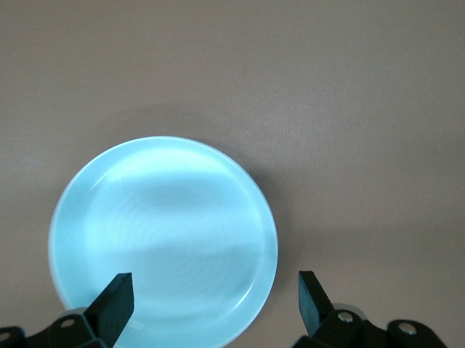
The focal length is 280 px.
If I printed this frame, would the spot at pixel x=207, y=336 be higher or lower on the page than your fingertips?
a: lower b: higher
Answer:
a
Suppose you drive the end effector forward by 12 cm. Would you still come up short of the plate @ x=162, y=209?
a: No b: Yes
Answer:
a
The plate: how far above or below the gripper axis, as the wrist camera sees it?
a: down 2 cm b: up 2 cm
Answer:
b
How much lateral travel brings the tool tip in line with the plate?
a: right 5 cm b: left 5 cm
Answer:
b
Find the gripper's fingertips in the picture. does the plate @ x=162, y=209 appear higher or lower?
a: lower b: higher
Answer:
b
